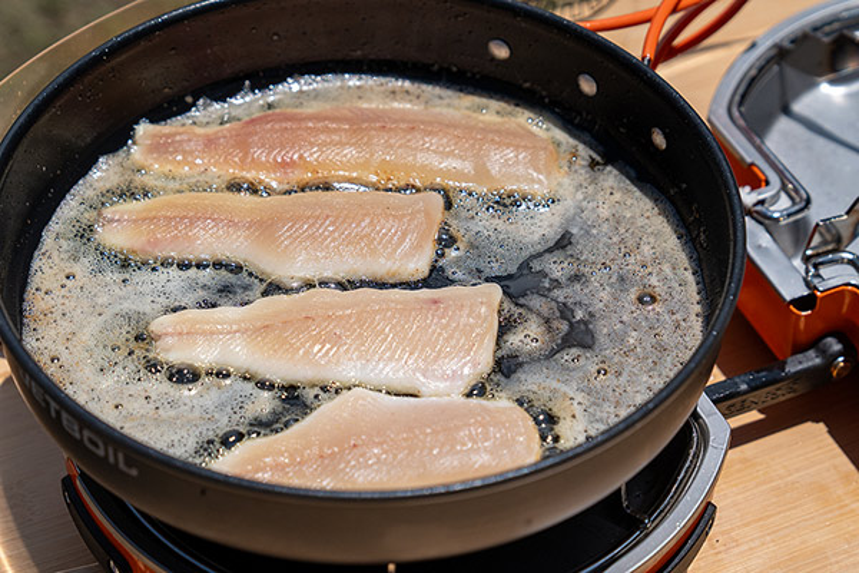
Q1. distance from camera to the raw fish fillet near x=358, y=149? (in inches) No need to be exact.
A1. The raw fish fillet near x=358, y=149 sits about 21in away.

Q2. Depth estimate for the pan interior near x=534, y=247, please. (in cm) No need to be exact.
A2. It's about 50cm away.

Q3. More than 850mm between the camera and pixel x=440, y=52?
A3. Nope.

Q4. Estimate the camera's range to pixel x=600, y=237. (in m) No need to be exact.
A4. Its depth is about 0.50m.

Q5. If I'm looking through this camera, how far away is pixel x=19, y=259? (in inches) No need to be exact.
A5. It's about 19in away.

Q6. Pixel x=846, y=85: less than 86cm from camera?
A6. Yep.

